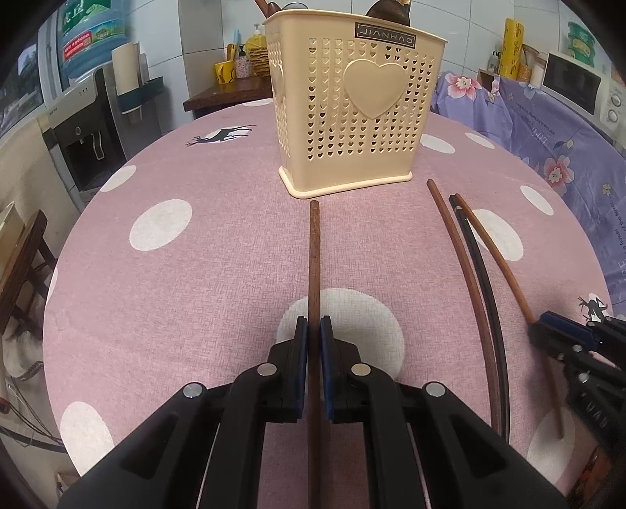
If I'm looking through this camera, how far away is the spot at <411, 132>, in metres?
That's 0.181 m.
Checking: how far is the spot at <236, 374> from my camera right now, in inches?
The depth is 4.4 in.
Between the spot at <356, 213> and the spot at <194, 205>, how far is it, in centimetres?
It's about 14.7 cm.
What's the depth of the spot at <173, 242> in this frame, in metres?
It's 0.171 m away.
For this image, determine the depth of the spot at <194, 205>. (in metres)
0.200 m or so.
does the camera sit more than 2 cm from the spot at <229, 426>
yes
